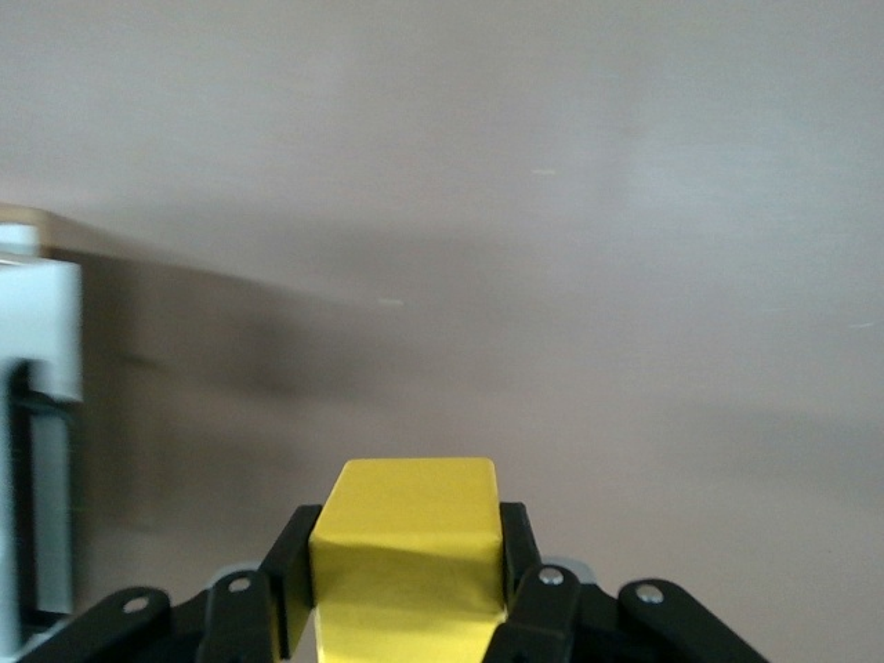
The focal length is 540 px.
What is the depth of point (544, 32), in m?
0.37
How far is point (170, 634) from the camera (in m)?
0.10
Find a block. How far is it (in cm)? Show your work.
Position in the image: (405, 553)
Edges: (311, 562), (502, 559)
Span in pixels = √((502 - 311)² + (562 - 559)²) = 191 px
True span ≈ 4.7 cm
Depth = focal length · true span / span in pixels = 540 · 4.7 / 191 = 13.3 cm
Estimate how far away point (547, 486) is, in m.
0.44
